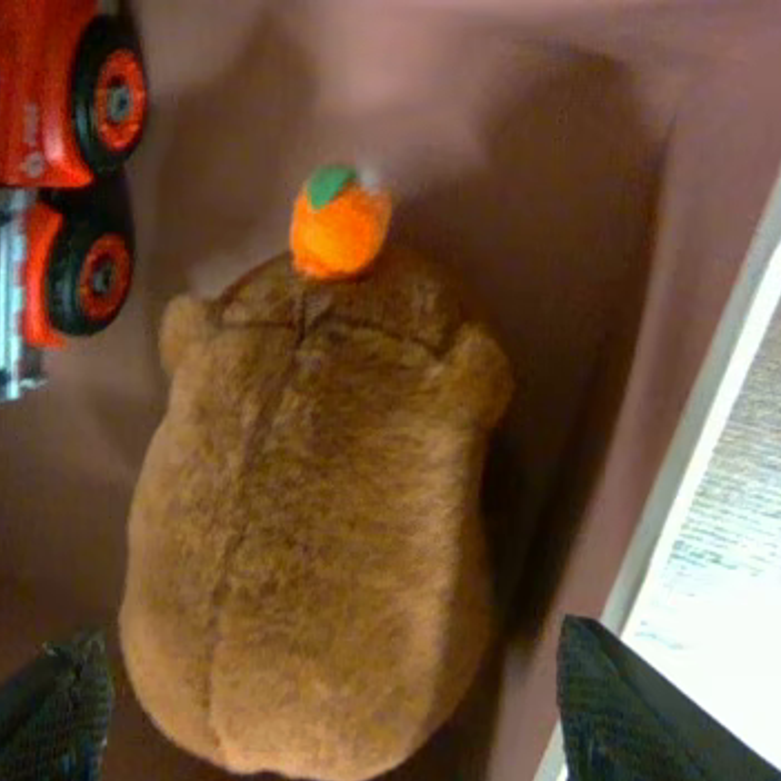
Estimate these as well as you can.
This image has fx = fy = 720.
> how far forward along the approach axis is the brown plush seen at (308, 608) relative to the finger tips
About 3.2 cm, forward only.
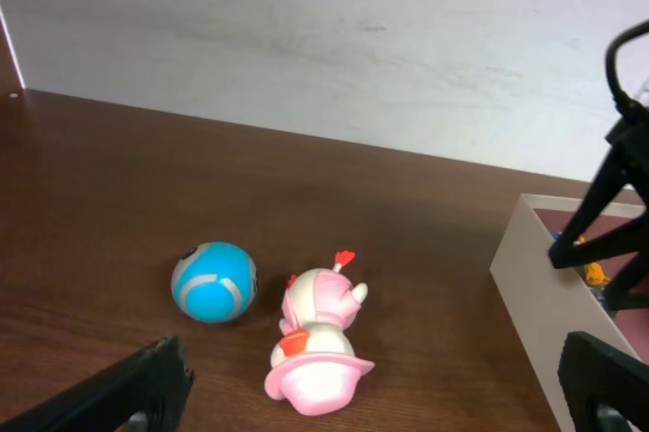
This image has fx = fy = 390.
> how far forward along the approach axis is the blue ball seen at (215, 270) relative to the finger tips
About 15.1 cm, forward only.
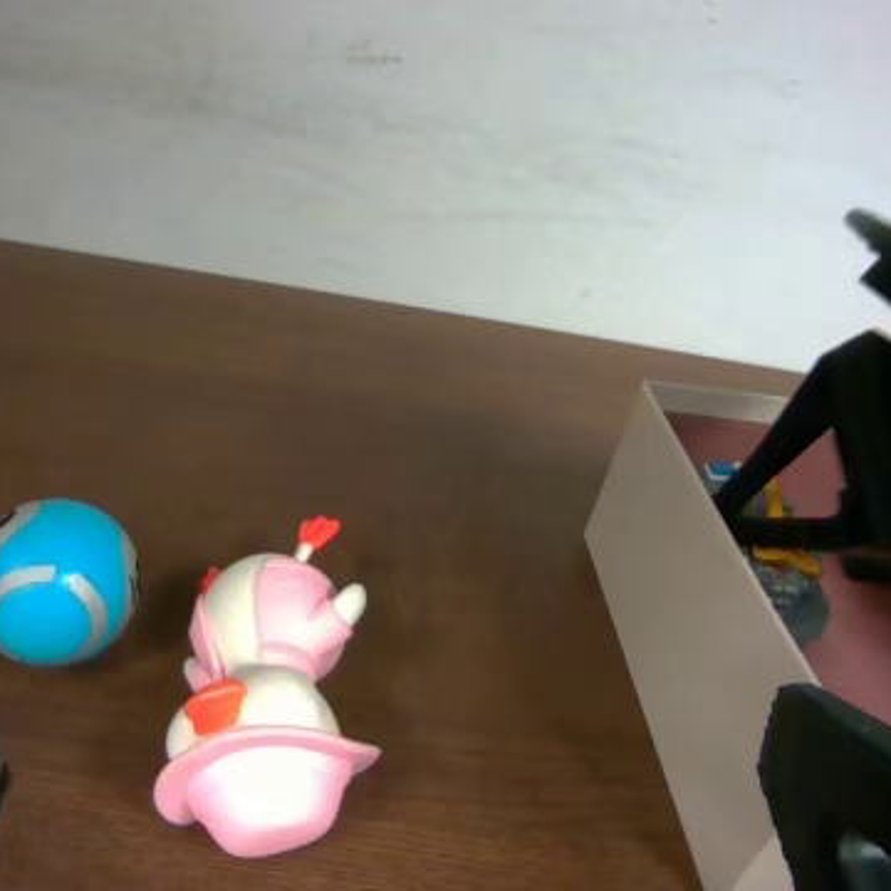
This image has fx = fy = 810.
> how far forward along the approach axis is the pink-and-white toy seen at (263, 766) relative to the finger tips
About 9.4 cm, forward only.
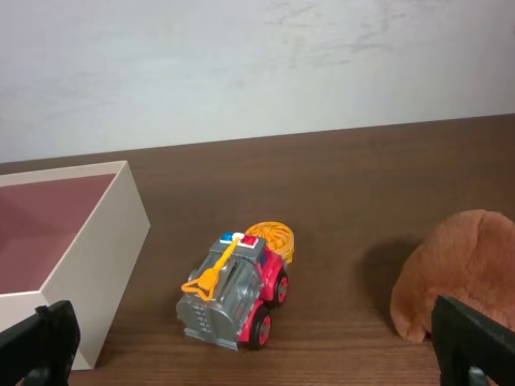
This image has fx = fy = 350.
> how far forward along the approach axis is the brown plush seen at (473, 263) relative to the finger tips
About 11.0 cm, forward only.
